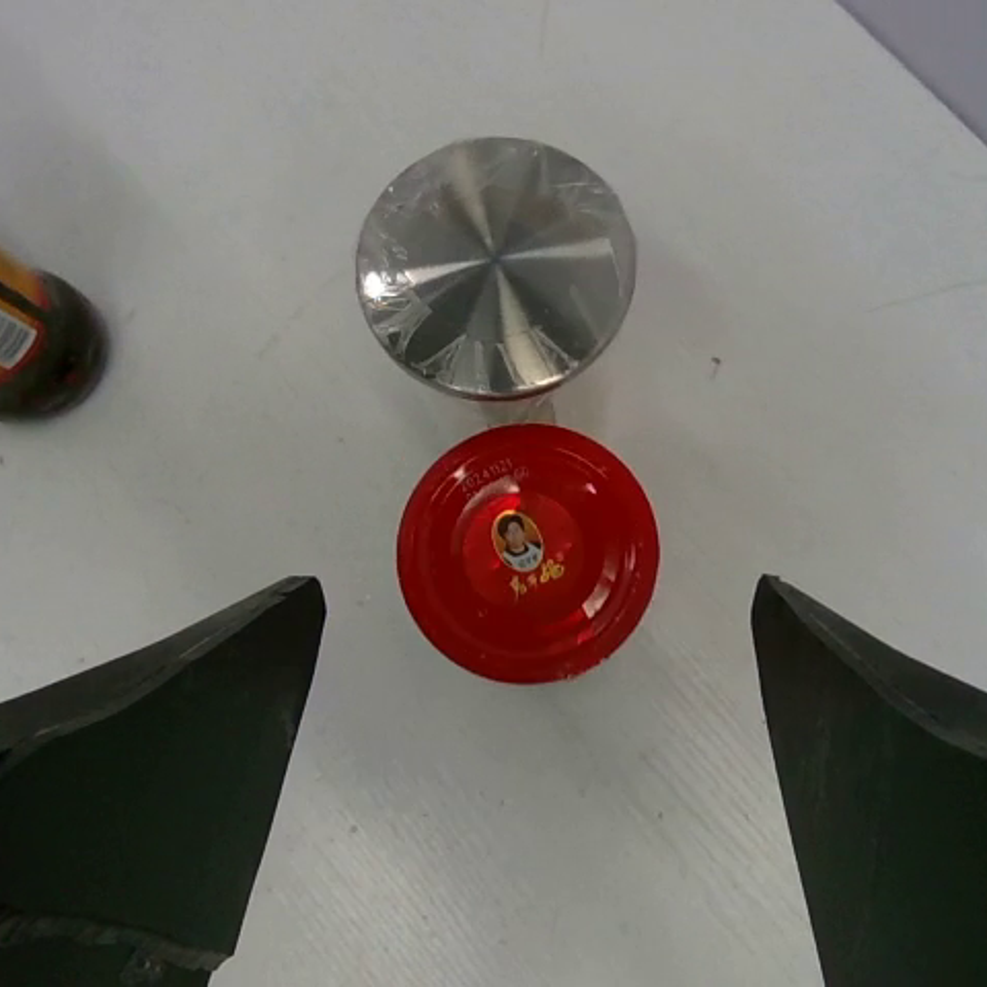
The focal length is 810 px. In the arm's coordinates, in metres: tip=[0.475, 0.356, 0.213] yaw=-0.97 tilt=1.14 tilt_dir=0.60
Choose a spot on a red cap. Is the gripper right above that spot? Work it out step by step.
Red cap: pixel (527, 552)
Going straight down, the gripper lands at: (542, 623)
Gap right in the picture ≈ -0.003 m
Gap up in the picture ≈ 0.018 m
Picture right, in the arm's axes = (cos(yaw), sin(yaw)) = (cos(-0.97), sin(-0.97)) = (0.565, -0.825)
Picture up, in the arm's axes = (-sin(yaw), cos(yaw)) = (0.825, 0.565)
Move = gap right × picture right + gap up × picture up = -0.003 × (0.565, -0.825) + 0.018 × (0.825, 0.565) = (0.013, 0.013) m
Goal = tip + move = (0.475, 0.356) + (0.013, 0.013) = (0.488, 0.369) m
Length of the move = √(0.013² + 0.013²) = 0.018 m
Lined up (within 0.02 m)? 0.018 < 0.02, so yes
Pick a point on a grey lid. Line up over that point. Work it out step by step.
Grey lid: pixel (496, 264)
Going straight down, the gripper lands at: (542, 623)
Gap right in the picture ≈ -0.011 m
Gap up in the picture ≈ 0.084 m
Picture right, in the arm's axes = (cos(yaw), sin(yaw)) = (cos(-0.97), sin(-0.97)) = (0.565, -0.825)
Picture up, in the arm's axes = (-sin(yaw), cos(yaw)) = (0.825, 0.565)
Move = gap right × picture right + gap up × picture up = -0.011 × (0.565, -0.825) + 0.084 × (0.825, 0.565) = (0.063, 0.057) m
Goal = tip + move = (0.475, 0.356) + (0.063, 0.057) = (0.538, 0.413) m
Length of the move = √(0.063² + 0.057²) = 0.085 m
Lined up before moving (within 0.02 m)? 0.085 ≥ 0.02, so no
